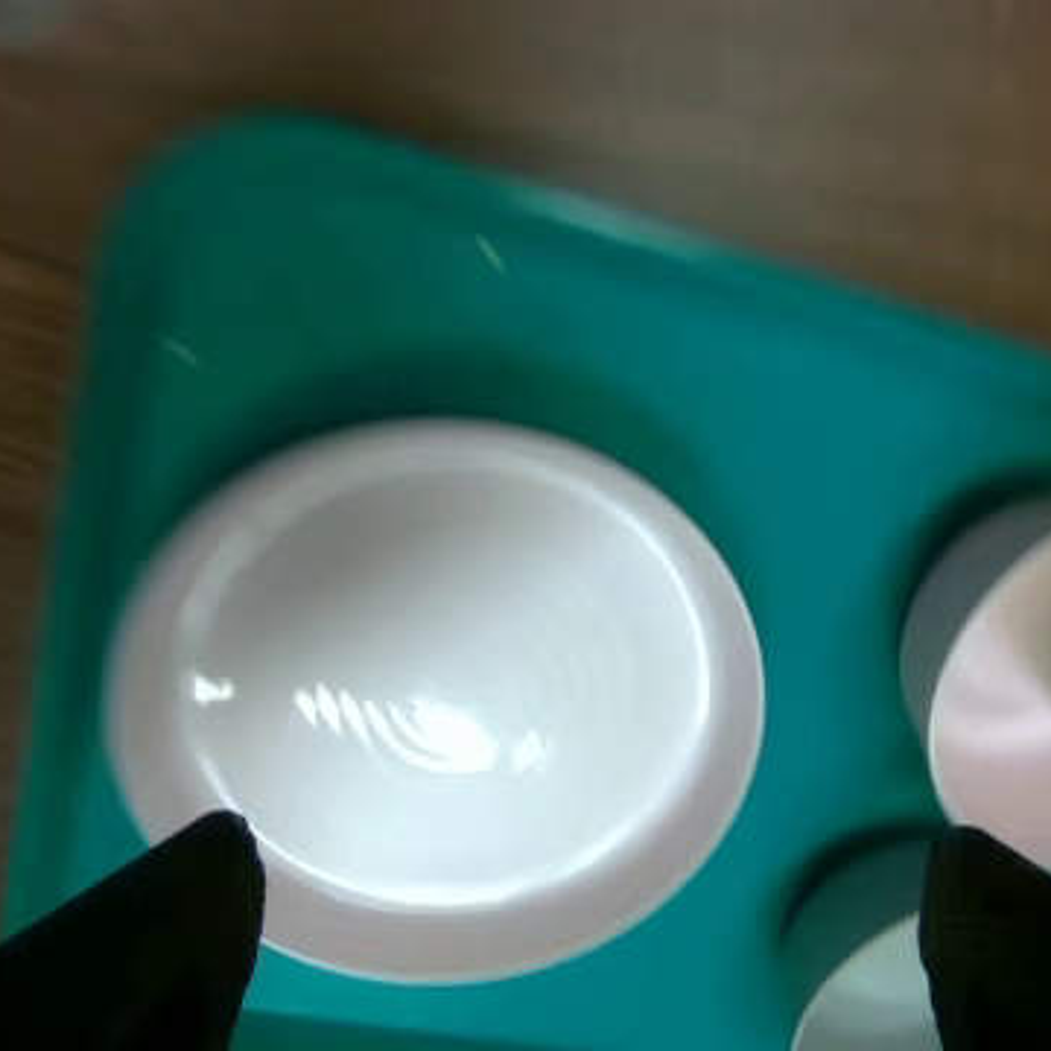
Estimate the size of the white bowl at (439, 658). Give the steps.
Physical span ≈ 18.7 cm
Edges: (109, 700), (760, 700)
Apparent span = 760 - 109 = 651 px
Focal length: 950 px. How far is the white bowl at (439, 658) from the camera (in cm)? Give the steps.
Depth = focal length · physical span / apparent span = 950 · 18.7 / 651 = 27.3 cm
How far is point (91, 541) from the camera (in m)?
0.261
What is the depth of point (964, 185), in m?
0.263
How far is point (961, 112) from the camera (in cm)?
25.5
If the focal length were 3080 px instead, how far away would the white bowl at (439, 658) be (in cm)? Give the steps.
Depth = focal length · physical span / apparent span = 3080 · 18.7 / 651 = 88.5 cm
